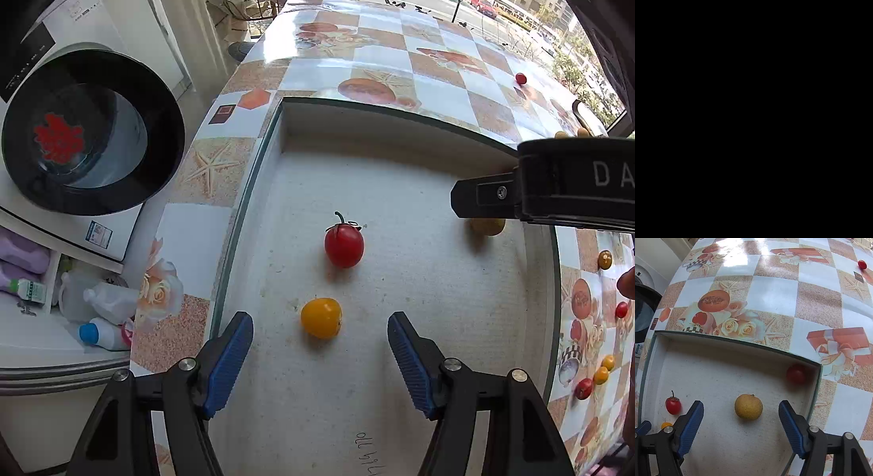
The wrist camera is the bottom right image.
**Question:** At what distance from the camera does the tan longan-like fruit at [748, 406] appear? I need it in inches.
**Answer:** 4.7 in

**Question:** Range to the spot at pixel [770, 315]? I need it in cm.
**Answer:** 15.8 cm

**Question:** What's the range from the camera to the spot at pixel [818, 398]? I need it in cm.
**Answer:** 13.0 cm

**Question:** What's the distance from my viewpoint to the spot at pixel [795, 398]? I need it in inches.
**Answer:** 5.2 in

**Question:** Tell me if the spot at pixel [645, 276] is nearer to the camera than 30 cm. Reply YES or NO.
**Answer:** NO

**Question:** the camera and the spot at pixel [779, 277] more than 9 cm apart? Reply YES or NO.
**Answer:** YES

